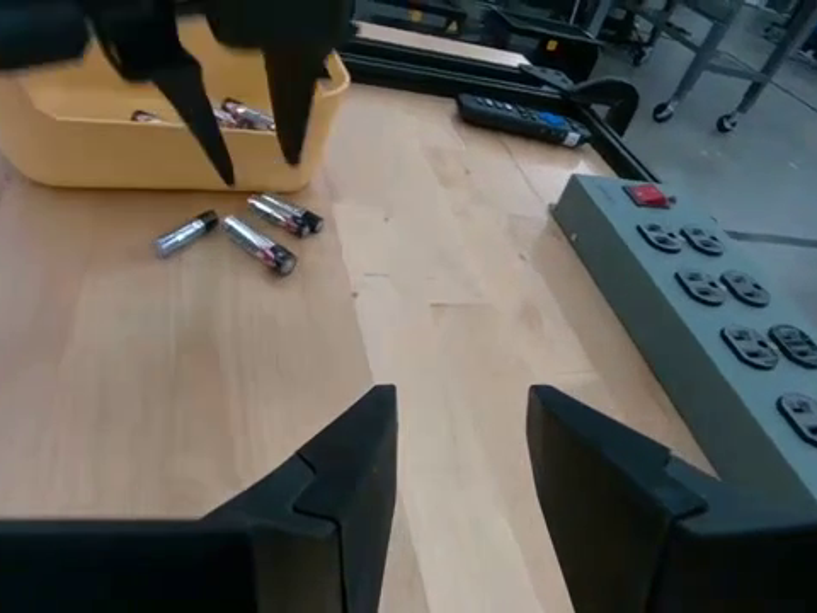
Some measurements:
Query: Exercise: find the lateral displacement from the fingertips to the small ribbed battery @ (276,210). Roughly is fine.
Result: The arm's lateral step to align the jaws with the small ribbed battery @ (276,210) is 10 cm to the left.
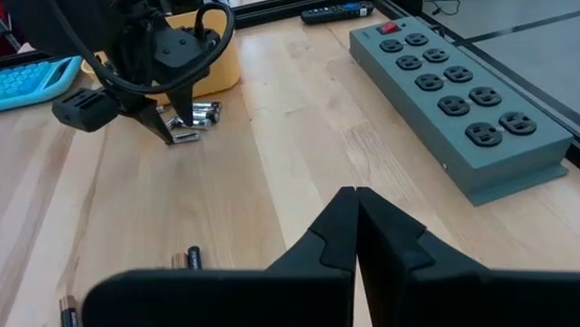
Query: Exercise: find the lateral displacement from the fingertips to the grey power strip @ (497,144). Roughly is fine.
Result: The arm's lateral step to align the jaws with the grey power strip @ (497,144) is 15 cm to the right.
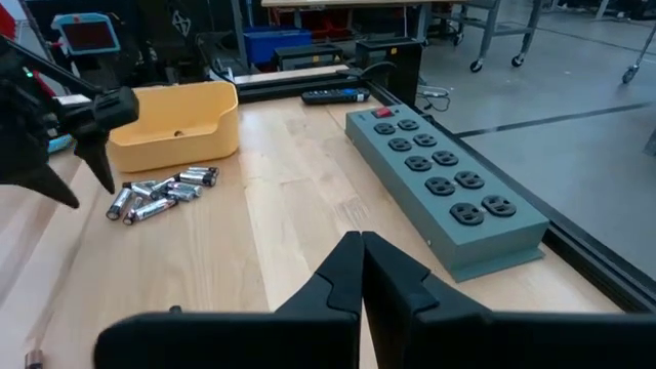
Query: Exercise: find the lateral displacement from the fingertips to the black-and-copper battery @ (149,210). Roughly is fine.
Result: The arm's lateral step to align the jaws with the black-and-copper battery @ (149,210) is 23 cm to the left.
